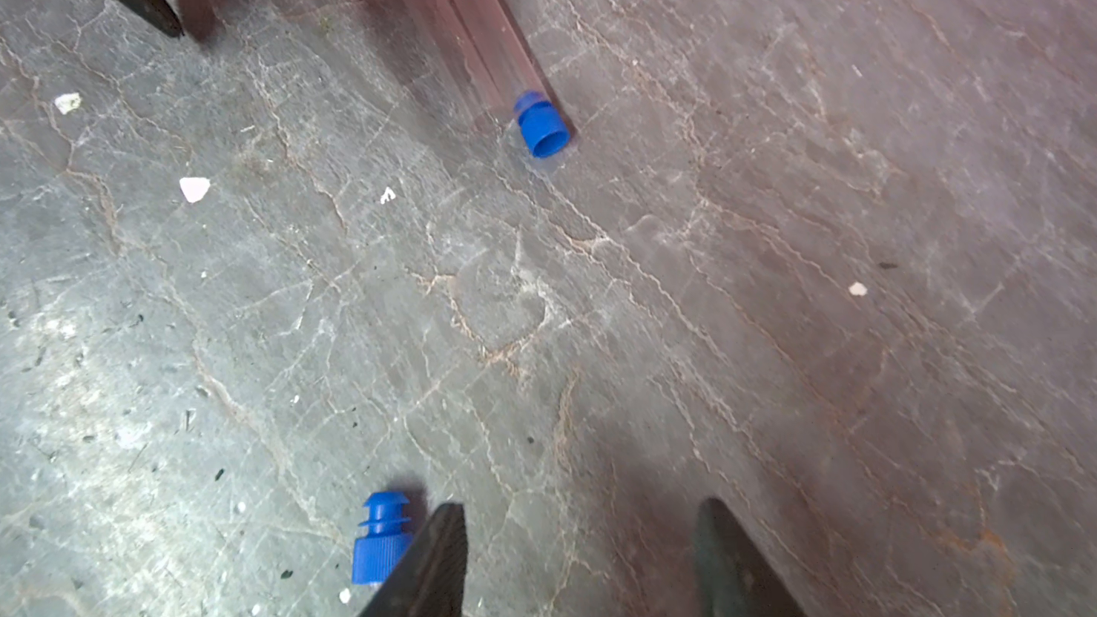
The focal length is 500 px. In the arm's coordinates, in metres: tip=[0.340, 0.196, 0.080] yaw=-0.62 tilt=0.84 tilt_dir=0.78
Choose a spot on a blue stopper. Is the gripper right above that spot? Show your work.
Blue stopper: pixel (382, 547)
Where the gripper would land: (536, 508)
Error right in the image: about -0.042 m
Error up in the image: about -0.008 m
Image right, in the arm's axes = (cos(yaw), sin(yaw)) = (cos(-0.62), sin(-0.62)) = (0.814, -0.581)
Image up, in the arm's axes = (-sin(yaw), cos(yaw)) = (0.581, 0.814)
Move = error right * image right + error up * image up = -0.042 * (0.814, -0.581) + (-0.008) * (0.581, 0.814) = (-0.039, 0.018) m
Goal = tip + move = (0.340, 0.196) + (-0.039, 0.018) = (0.301, 0.214) m
Length of the move = sqrt((-0.039)^2 + 0.018^2) = 0.043 m
Lined up (within 0.02 m)? 0.043 >= 0.02, so no
